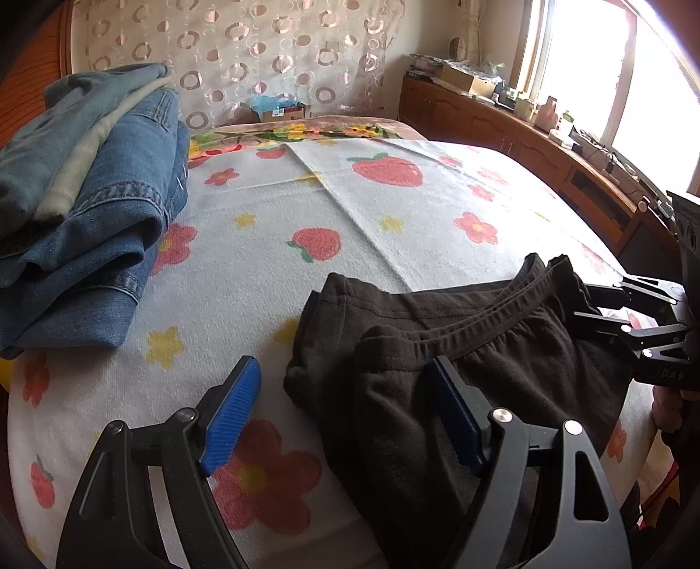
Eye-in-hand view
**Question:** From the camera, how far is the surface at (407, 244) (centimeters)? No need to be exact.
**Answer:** 18 cm

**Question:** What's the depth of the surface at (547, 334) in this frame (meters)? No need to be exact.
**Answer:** 0.12 m

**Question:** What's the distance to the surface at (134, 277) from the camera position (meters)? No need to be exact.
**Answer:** 0.12 m

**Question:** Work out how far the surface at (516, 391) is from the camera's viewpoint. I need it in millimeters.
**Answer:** 105 mm

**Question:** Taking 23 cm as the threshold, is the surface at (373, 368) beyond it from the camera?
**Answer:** No

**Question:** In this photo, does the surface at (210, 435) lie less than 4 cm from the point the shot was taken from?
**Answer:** No

